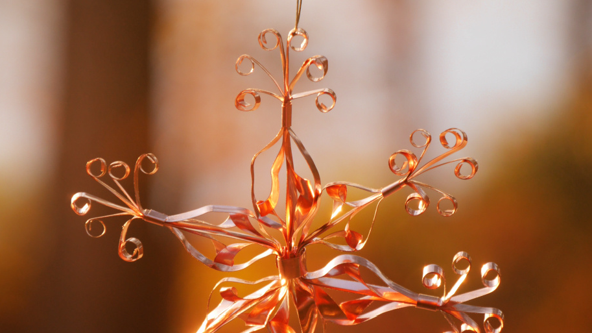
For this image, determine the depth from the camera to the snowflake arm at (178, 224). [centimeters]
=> The depth of the snowflake arm at (178, 224) is 22.0 cm.
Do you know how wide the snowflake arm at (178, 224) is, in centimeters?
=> In reality, the snowflake arm at (178, 224) is 2.7 cm wide.
